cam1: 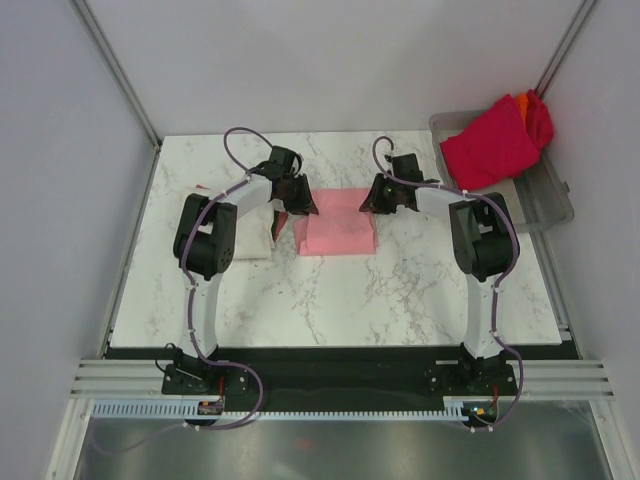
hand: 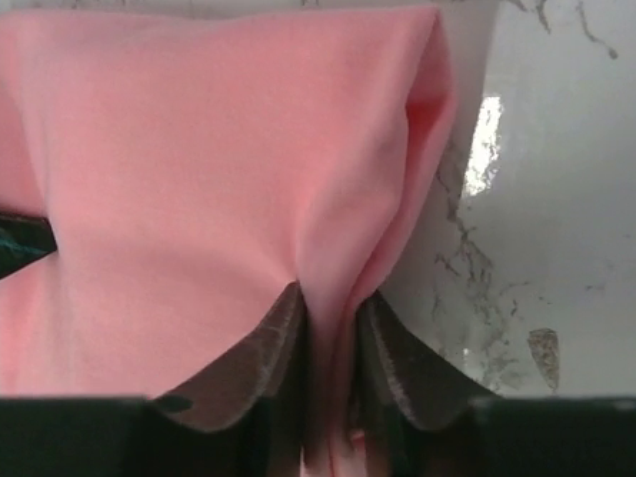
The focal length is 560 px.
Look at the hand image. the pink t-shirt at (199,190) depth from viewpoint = 153 millimeters.
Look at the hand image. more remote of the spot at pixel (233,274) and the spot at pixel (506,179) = The spot at pixel (233,274).
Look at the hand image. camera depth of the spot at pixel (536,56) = 110 millimeters.
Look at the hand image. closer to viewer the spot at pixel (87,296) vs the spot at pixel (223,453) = The spot at pixel (223,453).
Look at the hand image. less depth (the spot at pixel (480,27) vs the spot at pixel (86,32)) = The spot at pixel (480,27).
